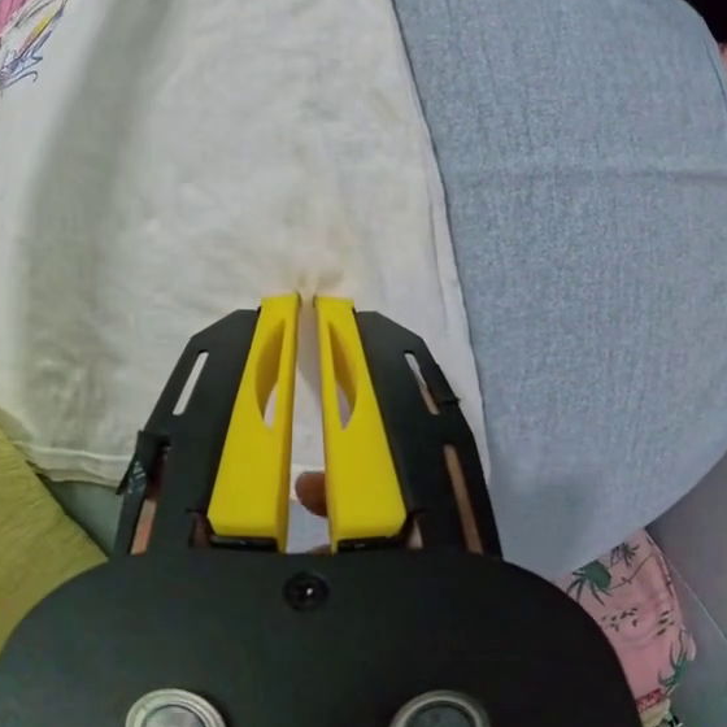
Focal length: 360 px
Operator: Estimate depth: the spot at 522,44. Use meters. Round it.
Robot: About 0.15m
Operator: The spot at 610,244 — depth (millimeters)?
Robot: About 179mm
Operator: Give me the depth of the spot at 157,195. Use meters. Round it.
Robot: About 0.18m
